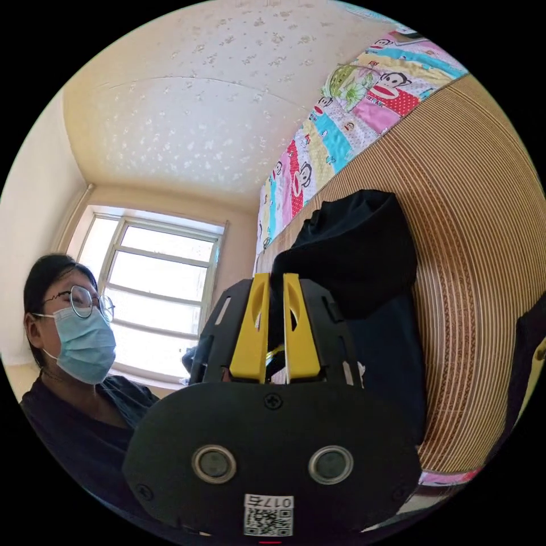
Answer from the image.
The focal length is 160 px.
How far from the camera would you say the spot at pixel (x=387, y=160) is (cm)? about 32.6 centimeters
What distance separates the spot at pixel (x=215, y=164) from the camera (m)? about 1.382 meters
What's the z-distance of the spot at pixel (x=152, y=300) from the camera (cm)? about 163.5 centimeters
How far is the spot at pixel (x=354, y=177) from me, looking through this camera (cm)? about 46.0 centimeters
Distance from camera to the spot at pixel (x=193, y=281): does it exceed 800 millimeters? yep
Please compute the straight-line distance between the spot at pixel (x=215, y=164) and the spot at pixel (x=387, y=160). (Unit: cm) about 167.2 centimeters
